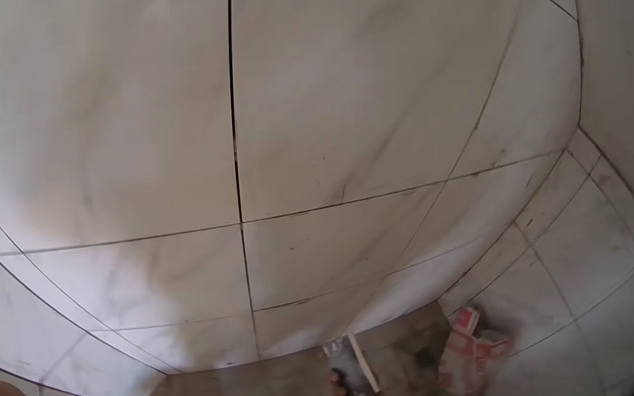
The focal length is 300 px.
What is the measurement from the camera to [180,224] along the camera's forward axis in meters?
0.38

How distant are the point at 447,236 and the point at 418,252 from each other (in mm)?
110

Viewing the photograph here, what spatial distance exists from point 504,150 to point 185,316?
84.0 centimetres

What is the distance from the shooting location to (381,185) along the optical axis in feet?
1.60

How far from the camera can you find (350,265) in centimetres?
69.6

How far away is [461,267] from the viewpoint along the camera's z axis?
1.25 meters

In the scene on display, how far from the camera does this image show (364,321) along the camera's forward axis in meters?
1.23

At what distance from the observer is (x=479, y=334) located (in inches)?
43.10

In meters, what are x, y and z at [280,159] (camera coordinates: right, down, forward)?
(-0.044, -0.047, 0.361)

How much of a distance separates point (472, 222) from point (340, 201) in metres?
0.60

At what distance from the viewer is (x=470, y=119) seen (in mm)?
431

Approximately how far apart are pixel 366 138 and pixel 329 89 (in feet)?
0.33

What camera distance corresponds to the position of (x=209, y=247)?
452mm

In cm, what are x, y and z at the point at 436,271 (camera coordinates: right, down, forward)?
(47.7, 29.6, 109.0)

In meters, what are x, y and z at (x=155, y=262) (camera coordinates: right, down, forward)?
(-0.263, 0.113, 0.431)

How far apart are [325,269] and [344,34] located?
518mm

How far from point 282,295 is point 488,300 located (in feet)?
3.11

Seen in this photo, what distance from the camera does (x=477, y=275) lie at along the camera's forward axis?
4.326ft
